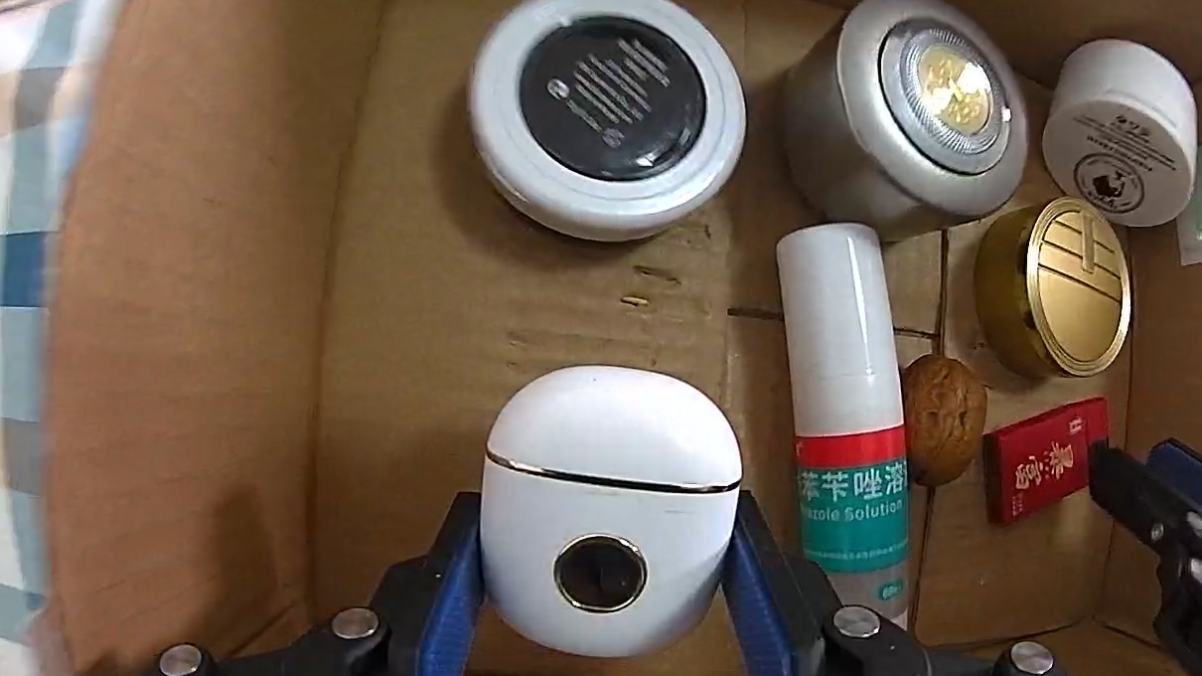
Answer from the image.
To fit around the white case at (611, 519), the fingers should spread 45 millimetres.
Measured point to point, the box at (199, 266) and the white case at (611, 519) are 87 millimetres apart.
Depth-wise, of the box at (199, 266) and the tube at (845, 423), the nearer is the box.
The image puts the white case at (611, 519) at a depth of 99 millimetres.
